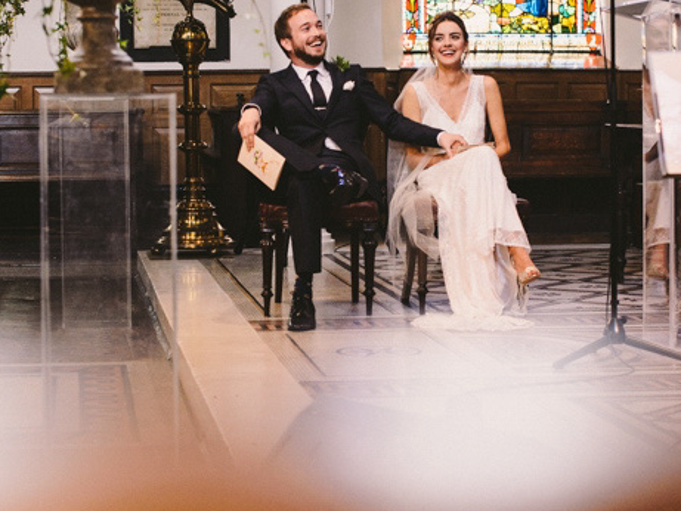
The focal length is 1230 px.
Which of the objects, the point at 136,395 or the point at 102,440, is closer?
the point at 102,440

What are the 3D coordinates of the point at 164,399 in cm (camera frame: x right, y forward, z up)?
(-55, 384, -45)

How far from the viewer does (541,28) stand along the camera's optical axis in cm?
1187

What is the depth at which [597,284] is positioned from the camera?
6.31 m

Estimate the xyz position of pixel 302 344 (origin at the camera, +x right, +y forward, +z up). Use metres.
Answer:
(-0.14, 4.41, -0.32)

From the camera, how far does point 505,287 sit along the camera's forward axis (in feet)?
16.5

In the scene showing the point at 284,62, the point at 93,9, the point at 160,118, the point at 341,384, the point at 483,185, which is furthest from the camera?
the point at 284,62

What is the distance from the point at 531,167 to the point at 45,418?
6722 millimetres

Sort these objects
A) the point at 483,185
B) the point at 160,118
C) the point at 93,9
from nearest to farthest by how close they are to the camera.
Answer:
the point at 93,9 < the point at 160,118 < the point at 483,185

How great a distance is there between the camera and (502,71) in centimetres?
1110

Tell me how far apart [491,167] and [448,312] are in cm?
67

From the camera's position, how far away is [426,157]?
5.37 meters

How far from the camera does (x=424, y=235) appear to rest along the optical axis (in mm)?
5274

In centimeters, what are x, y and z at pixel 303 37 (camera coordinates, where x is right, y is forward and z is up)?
(-16, 532, 95)

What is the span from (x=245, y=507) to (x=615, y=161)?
3.47 metres

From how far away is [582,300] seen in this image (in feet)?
18.5

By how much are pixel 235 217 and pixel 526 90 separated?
4049 mm

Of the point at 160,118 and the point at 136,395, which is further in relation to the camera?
the point at 136,395

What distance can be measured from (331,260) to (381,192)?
1.83m

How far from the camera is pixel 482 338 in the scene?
449 cm

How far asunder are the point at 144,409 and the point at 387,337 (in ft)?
3.88

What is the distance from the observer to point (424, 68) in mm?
5649

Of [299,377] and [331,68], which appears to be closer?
[299,377]
